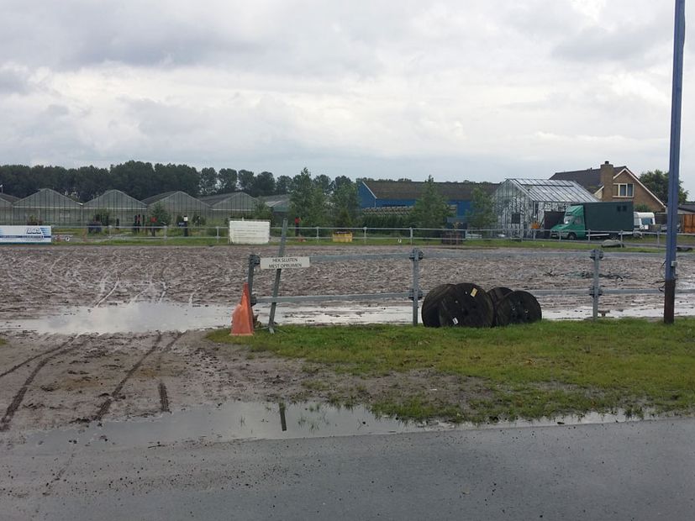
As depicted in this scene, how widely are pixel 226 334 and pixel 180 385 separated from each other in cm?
350

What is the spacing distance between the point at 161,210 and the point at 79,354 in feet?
182

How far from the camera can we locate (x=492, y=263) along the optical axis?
32655mm

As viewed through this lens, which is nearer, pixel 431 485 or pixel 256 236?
pixel 431 485

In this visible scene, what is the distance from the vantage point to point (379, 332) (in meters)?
13.2

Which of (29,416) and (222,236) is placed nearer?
(29,416)

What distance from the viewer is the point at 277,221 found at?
69.8 m

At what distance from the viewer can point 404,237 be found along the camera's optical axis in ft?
180

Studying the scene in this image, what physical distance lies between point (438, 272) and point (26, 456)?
22191mm

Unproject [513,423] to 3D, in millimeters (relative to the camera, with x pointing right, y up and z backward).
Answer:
(1676, -1646, -7651)

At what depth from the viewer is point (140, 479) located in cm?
603

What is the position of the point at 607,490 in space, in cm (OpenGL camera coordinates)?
(200, -177, -585)

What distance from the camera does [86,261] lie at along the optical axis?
31.3 meters

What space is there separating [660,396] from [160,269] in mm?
21943

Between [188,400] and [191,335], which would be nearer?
[188,400]

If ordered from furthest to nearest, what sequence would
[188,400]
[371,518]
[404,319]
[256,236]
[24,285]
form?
1. [256,236]
2. [24,285]
3. [404,319]
4. [188,400]
5. [371,518]

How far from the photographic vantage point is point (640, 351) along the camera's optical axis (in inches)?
449

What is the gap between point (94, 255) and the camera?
3494 centimetres

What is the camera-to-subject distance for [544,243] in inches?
2103

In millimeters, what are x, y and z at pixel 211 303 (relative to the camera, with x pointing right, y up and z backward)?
(-3281, -1044, -18395)

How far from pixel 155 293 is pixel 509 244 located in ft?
119

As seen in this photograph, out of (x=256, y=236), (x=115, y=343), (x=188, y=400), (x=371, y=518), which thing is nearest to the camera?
(x=371, y=518)

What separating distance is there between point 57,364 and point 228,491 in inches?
224
